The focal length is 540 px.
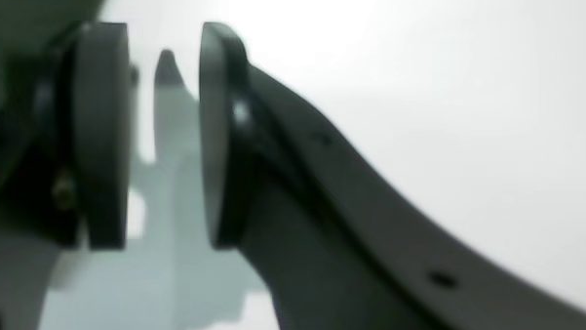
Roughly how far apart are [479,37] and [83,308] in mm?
151

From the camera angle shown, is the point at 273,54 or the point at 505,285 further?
the point at 273,54

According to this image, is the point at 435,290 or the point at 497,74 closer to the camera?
the point at 435,290

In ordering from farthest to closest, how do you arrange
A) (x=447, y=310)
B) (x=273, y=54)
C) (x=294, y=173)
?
(x=273, y=54) > (x=294, y=173) > (x=447, y=310)

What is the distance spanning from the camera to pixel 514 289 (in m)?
0.063

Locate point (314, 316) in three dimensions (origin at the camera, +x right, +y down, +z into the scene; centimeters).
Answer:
(0.2, 2.1, 8.0)

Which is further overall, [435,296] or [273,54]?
[273,54]

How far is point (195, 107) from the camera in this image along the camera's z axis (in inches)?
6.35

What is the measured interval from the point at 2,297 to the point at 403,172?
0.130 m

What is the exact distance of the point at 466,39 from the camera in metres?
0.169

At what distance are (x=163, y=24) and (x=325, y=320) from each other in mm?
108

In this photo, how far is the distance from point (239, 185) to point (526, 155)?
0.397 feet

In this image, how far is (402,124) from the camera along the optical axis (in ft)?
0.569

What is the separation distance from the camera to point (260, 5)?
156 millimetres

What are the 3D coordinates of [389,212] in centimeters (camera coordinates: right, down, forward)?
(1.1, 0.6, 7.2)

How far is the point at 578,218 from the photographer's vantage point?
19.1 centimetres

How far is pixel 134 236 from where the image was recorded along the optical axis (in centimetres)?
17.1

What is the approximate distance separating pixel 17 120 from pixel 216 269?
10.7 cm

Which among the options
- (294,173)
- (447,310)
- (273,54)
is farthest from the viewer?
(273,54)

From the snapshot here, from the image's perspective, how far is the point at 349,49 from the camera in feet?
0.539

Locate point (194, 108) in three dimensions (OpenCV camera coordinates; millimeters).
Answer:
(-30, -17, 162)

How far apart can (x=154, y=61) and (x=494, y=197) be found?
0.375ft

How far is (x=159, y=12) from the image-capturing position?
152 mm
